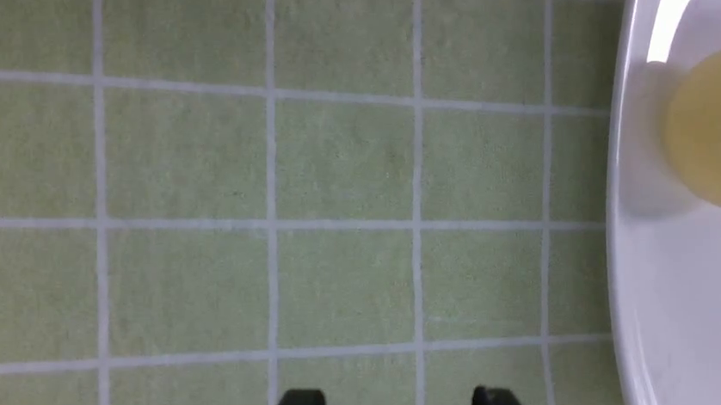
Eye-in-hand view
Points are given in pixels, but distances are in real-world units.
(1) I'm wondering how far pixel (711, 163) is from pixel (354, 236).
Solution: Approximately 118 millimetres.
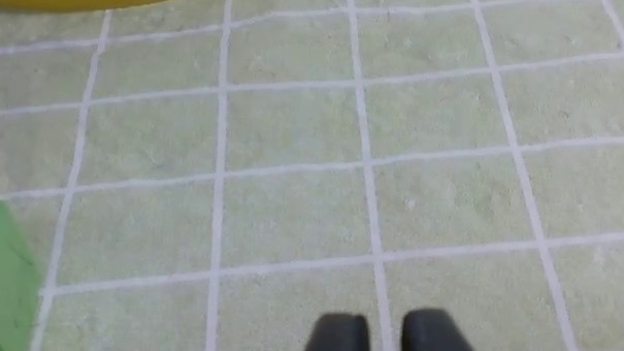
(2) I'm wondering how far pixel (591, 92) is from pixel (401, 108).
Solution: Approximately 66 millimetres.
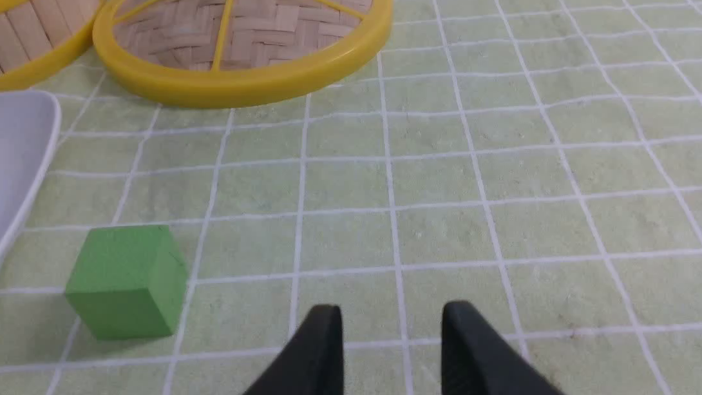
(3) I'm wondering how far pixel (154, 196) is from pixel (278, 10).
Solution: Approximately 168 millimetres.
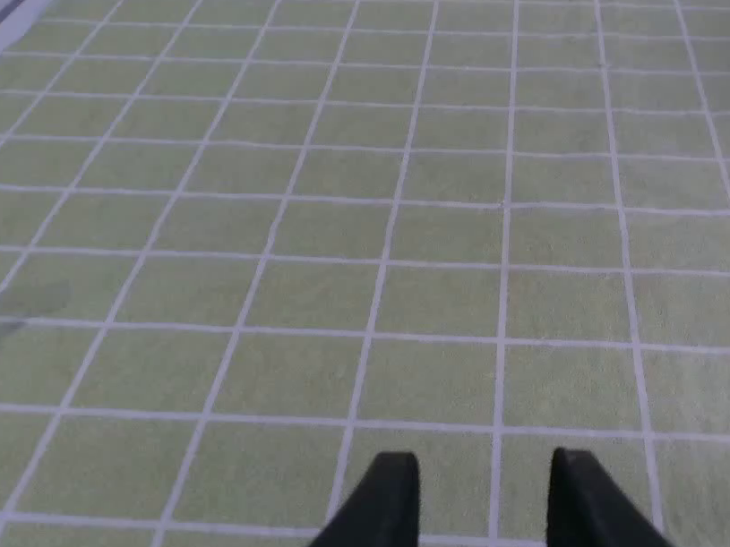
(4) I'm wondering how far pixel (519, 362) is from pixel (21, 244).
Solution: Approximately 216 millimetres.
